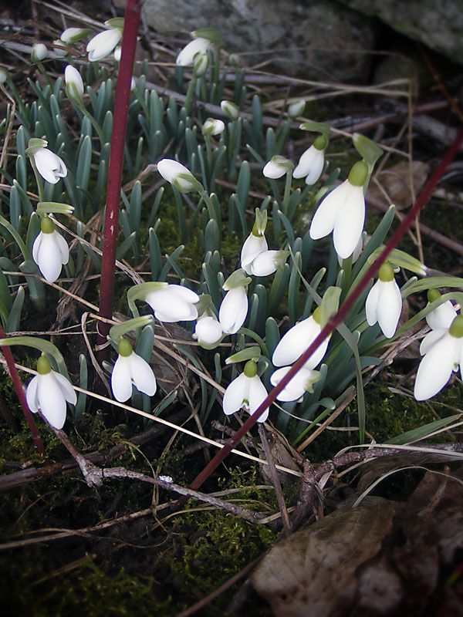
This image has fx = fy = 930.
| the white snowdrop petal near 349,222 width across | 8 mm |
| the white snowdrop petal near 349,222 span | 22 mm |
